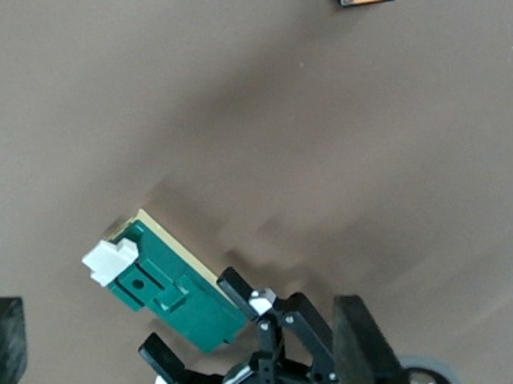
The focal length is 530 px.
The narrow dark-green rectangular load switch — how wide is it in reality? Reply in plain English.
Somewhere near 0.050 m.
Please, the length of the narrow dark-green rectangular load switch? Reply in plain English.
I'd guess 0.126 m.
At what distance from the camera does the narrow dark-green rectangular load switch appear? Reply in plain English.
Depth: 0.373 m.
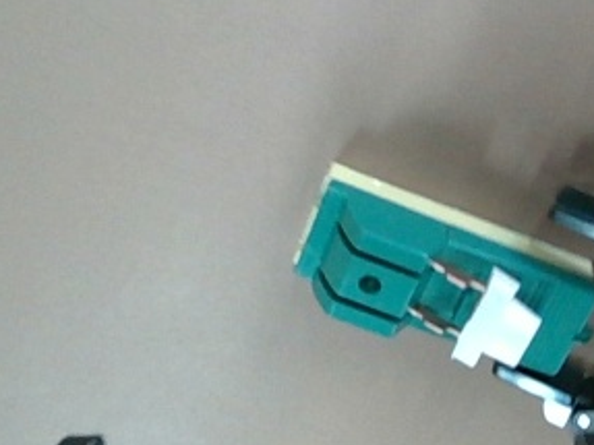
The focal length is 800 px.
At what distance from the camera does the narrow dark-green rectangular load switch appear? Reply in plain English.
Depth: 0.295 m.
